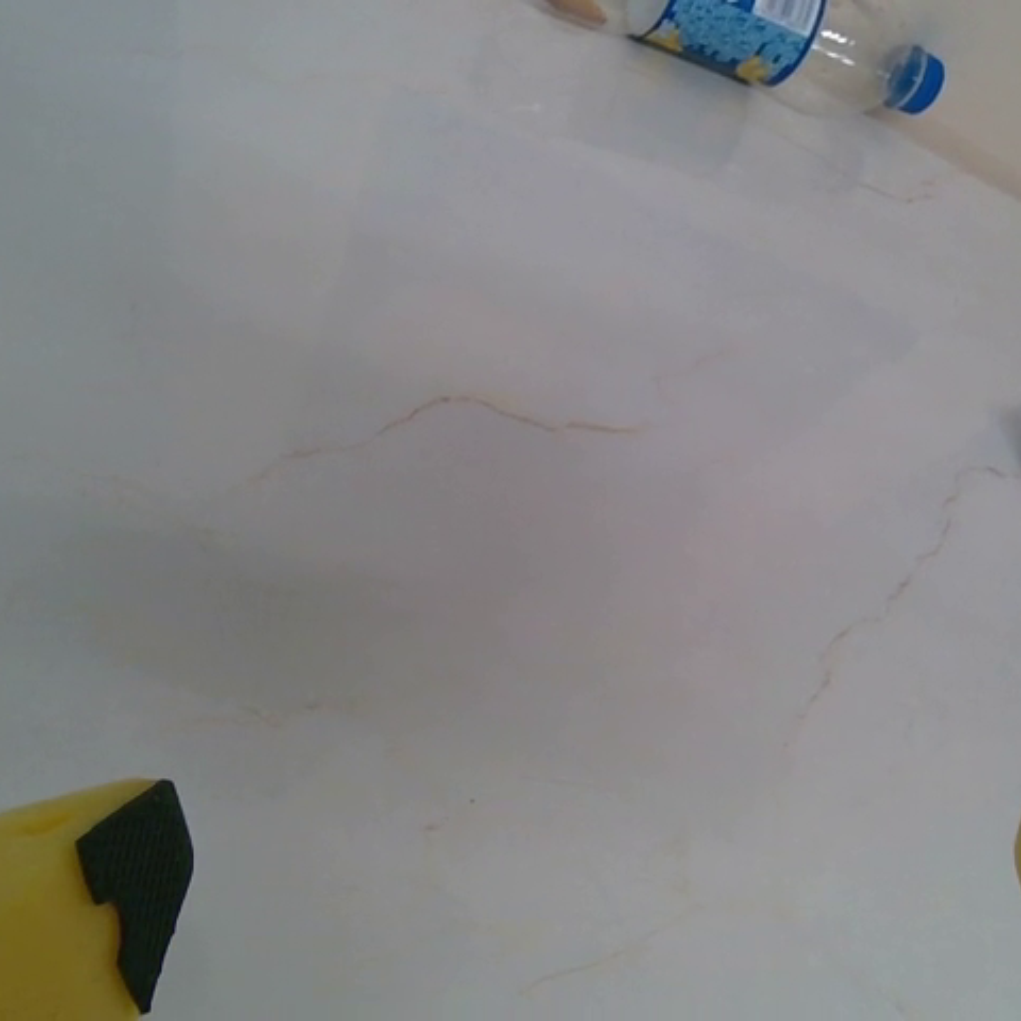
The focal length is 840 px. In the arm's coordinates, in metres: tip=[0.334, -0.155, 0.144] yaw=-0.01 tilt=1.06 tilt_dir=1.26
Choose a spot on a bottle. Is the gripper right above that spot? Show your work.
Bottle: pixel (824, 54)
Where the gripper would land: (347, 913)
Gap right in the image ≈ 0.177 m
Gap up in the image ≈ 0.400 m
Image right, in the arm's axes = (cos(yaw), sin(yaw)) = (cos(-0.01), sin(-0.01)) = (1.000, -0.010)
Image up, in the arm's axes = (-sin(yaw), cos(yaw)) = (0.010, 1.000)
Move = gap right * image right + gap up * image up = 0.177 * (1.000, -0.010) + 0.400 * (0.010, 1.000) = (0.181, 0.398) m
Target = tip + move = (0.334, -0.155) + (0.181, 0.398) = (0.515, 0.243) m
Length of the move = sqrt(0.181^2 + 0.398^2) = 0.437 m
Lined up (within 0.02 m)? 0.437 >= 0.02, so no
